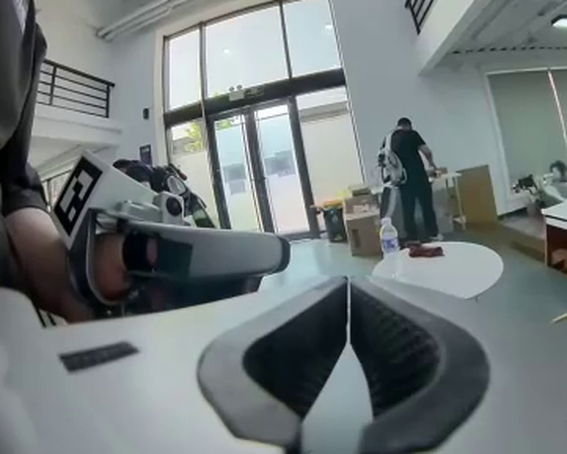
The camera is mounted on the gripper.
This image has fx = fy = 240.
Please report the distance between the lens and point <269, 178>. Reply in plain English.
The depth at point <269, 178> is 13.1 ft.
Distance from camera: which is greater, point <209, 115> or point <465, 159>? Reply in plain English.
Depth comparison of point <209, 115> and point <465, 159>: the farther is point <209, 115>.
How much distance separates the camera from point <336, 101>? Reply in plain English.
The estimated depth of point <336, 101> from the camera is 11.2 ft.
